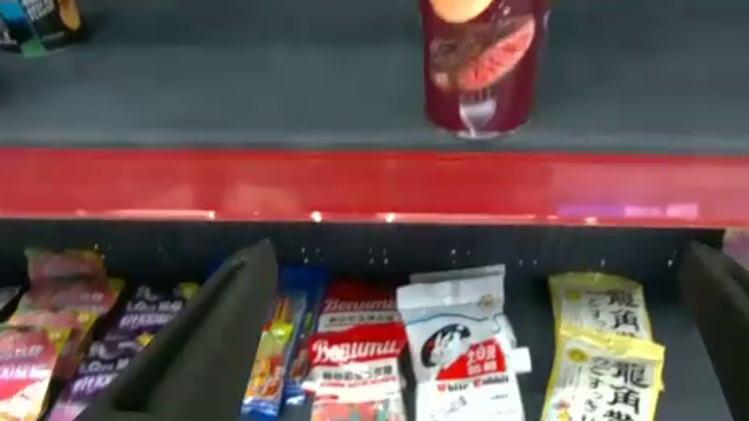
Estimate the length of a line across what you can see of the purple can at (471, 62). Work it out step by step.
Physical size ~ 6.0 cm
Edges: (425, 62), (537, 62)
Size in the image = 537 - 425 = 112 px
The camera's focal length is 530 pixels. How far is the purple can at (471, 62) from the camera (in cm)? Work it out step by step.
Depth = focal length * physical size / size in the image = 530 * 6.0 / 112 = 28.4 cm
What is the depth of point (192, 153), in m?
0.305
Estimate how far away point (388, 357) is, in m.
0.641
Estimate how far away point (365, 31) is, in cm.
43.2
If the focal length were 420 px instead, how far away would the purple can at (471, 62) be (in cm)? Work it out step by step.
Depth = focal length * physical size / size in the image = 420 * 6.0 / 112 = 22.5 cm
